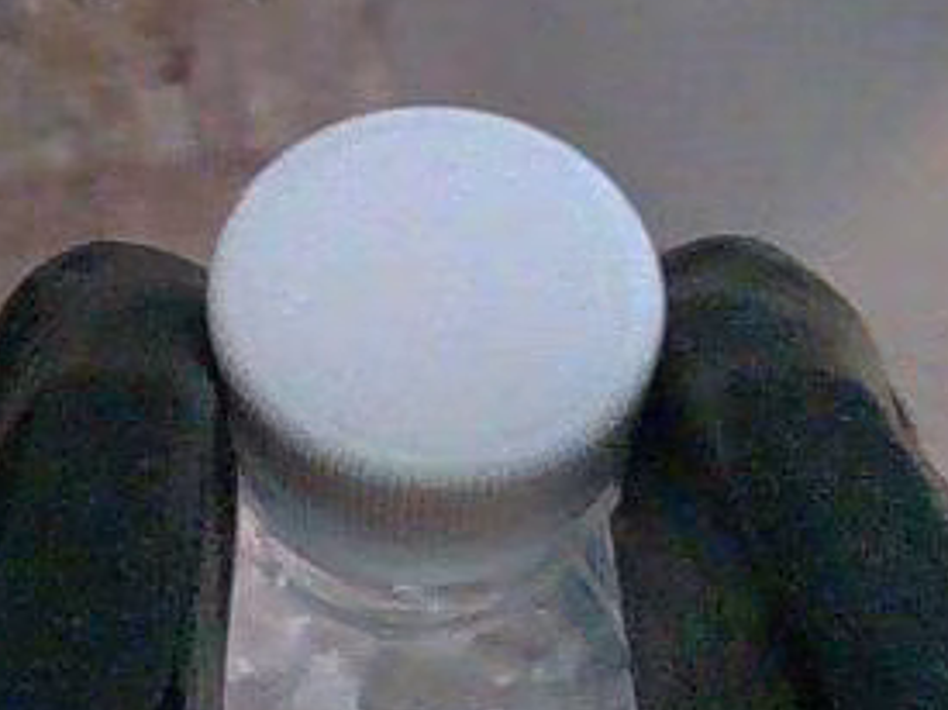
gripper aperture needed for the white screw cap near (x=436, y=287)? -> It measures about 2.6 cm.
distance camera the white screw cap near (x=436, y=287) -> Estimated at 8.4 cm.
